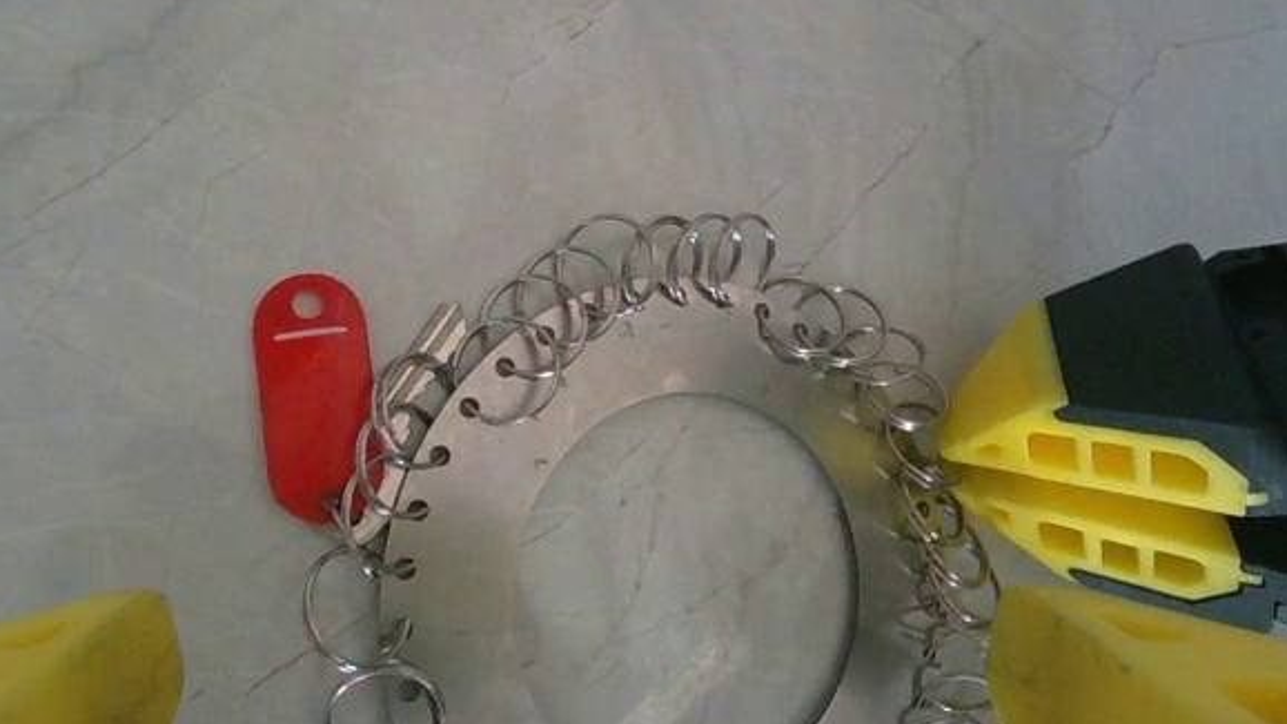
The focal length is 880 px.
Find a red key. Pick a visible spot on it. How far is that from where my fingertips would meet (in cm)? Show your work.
Where the fingertips would meet: at (582, 634), depth ≈ 9.3 cm
Red key: at (308, 324), depth ≈ 17.4 cm
Forward = object depth − fingertip depth = 17.4 − 9.3 = 8.1 cm
Right of the fingertips ≈ -5.4 cm
Down from the fingertips ≈ -3.1 cm
Total distance = √(forward² + right² + down²) = √(8.1² + (-5.4)² + (-3.1)²) = 10.2 cm
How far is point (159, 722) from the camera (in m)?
0.091
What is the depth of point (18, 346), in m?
0.157
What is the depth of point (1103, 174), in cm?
26.6
